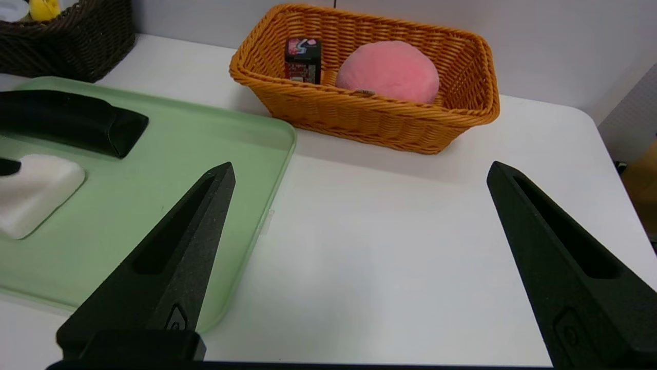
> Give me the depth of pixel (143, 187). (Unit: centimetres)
It's roughly 35.3 cm from the lens.
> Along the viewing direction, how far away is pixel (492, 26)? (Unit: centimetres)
That's 43.9 cm.
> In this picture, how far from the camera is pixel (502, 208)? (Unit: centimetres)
I'd estimate 11.5 cm.
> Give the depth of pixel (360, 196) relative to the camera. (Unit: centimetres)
Pixel (360, 196) sits about 36.7 cm away.
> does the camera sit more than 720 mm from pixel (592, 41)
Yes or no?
no
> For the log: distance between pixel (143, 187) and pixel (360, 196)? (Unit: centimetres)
My estimate is 23.1 cm.
